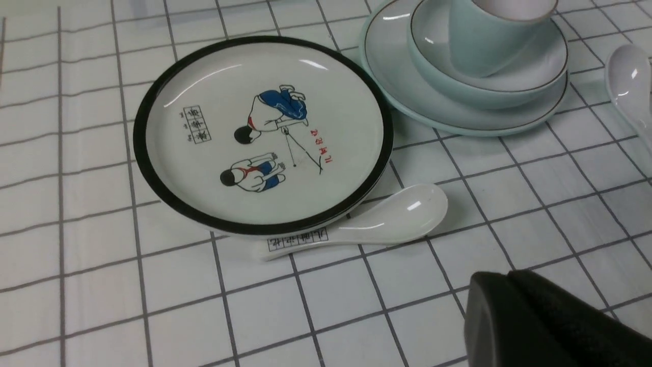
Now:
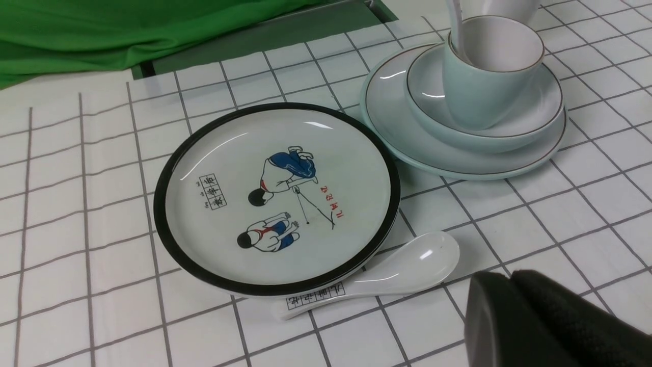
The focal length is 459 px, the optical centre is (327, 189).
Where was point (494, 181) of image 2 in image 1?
[488, 138]
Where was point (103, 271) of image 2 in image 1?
[76, 197]
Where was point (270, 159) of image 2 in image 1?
[259, 96]
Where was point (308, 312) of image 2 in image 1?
[289, 255]
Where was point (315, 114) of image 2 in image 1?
[310, 52]
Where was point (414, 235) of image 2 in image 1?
[402, 187]
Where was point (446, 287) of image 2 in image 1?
[429, 241]
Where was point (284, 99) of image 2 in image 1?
[278, 33]
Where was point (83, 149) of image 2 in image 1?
[60, 67]
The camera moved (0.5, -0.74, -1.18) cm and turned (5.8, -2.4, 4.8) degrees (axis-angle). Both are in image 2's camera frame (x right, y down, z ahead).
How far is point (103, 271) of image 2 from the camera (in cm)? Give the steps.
Same point in image 1: (76, 197)
Lens distortion: small
Without the rotation = (76, 197) rotated by (-5.8, 2.4, -4.8) degrees = (102, 263)
Parallax in y = 263 − 271 = -8 px, too small to triangulate
Depth ≈ 34.2 cm
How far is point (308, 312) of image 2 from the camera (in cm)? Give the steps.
Same point in image 1: (289, 255)
Lens distortion: small
Without the rotation = (289, 255) rotated by (-5.8, 2.4, -4.8) degrees = (315, 305)
Parallax in x = 315 − 308 = 7 px, too small to triangulate
Depth ≈ 31.8 cm
